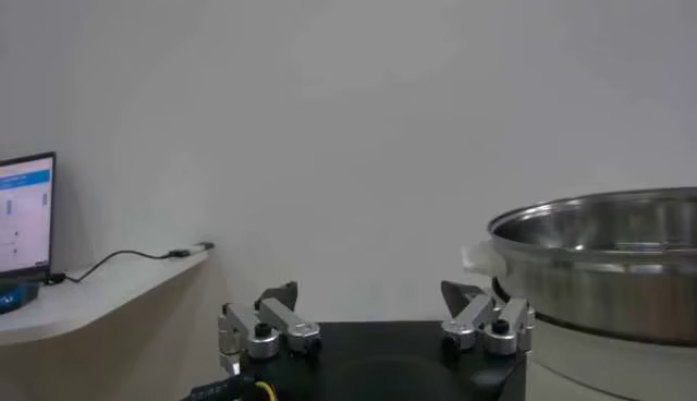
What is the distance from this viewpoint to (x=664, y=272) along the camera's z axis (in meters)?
0.26

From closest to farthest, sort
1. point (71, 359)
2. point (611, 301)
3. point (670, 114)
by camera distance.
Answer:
point (611, 301) → point (670, 114) → point (71, 359)

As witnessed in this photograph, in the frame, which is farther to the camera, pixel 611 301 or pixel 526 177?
pixel 526 177

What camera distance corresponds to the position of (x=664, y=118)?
0.62 m

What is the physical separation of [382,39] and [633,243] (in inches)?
20.07

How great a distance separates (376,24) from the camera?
2.141ft

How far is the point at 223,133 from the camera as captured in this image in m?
0.70

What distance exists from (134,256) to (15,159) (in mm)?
309

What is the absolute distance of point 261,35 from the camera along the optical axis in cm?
67.5

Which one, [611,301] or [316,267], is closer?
[611,301]

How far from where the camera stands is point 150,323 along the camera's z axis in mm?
751

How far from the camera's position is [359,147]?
0.68 metres

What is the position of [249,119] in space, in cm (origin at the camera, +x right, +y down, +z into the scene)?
(-19.8, -16.3, 69.2)

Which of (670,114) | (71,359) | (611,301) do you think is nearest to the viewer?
(611,301)

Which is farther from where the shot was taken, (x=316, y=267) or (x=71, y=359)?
(x=71, y=359)

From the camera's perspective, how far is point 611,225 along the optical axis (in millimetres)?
485

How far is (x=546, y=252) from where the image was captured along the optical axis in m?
0.32

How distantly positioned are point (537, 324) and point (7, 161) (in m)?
0.98

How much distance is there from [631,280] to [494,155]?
1.366 feet

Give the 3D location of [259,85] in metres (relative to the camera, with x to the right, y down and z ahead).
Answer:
(-0.177, -0.226, 0.684)

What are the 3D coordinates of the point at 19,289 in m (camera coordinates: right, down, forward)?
(-0.459, 0.118, 0.489)

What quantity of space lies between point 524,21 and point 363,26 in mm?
286

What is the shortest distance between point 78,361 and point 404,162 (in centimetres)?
82.0
